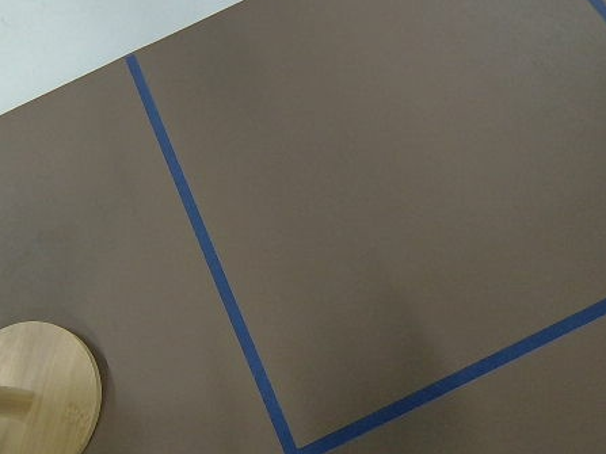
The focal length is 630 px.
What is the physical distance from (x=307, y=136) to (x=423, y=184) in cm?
11.0

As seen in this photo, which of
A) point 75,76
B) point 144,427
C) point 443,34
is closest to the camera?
point 144,427

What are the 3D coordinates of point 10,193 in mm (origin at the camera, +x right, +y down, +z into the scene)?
(-270, -31, 577)

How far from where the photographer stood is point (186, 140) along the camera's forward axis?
56.8 centimetres

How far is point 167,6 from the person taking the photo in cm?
75.5

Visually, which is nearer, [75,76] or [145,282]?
[145,282]

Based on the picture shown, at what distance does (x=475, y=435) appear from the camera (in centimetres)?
45.6

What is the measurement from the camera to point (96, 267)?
1.773ft

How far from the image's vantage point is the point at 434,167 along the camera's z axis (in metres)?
0.53

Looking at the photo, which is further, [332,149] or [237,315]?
[332,149]

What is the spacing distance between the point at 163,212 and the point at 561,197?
1.083 ft

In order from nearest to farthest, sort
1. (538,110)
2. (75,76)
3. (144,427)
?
(144,427)
(538,110)
(75,76)

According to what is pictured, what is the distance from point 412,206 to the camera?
1.697 feet

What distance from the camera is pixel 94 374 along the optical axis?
498 mm

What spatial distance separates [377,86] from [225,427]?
0.31 metres

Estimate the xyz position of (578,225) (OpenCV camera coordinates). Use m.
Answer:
(0.213, -0.001, 0.493)

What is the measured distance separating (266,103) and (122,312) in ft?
0.73

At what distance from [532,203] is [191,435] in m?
0.32

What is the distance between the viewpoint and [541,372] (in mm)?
463

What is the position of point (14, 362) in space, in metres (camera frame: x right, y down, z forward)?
(-0.232, 0.109, 0.509)

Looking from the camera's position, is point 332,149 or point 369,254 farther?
point 332,149

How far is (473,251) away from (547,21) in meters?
0.23

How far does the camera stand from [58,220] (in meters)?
0.56
